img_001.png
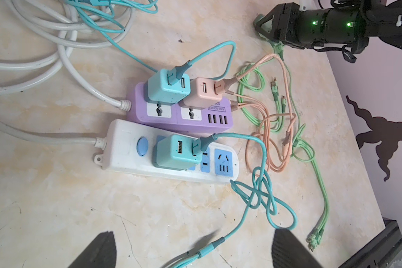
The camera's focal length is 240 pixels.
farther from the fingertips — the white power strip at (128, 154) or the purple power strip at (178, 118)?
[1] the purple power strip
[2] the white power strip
1
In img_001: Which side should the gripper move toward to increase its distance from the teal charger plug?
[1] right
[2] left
1
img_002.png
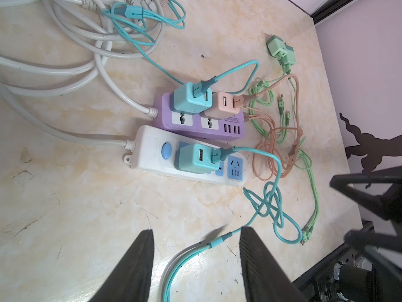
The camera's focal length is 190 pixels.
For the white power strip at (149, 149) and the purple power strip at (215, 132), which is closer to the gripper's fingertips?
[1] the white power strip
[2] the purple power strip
1
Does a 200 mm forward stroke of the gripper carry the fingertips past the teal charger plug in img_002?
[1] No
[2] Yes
2
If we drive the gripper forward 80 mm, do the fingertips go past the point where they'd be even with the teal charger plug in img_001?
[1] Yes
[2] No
2
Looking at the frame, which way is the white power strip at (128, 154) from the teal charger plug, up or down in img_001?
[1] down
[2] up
1
